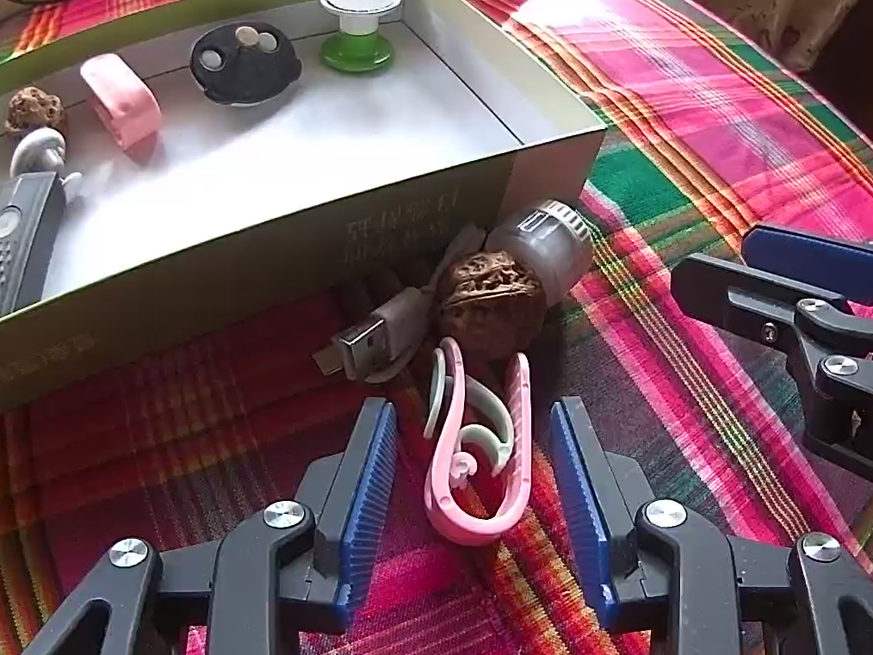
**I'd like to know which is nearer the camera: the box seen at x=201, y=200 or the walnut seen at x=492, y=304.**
the walnut

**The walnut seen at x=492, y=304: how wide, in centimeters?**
2.8 cm

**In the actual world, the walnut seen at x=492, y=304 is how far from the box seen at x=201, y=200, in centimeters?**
10.7 cm

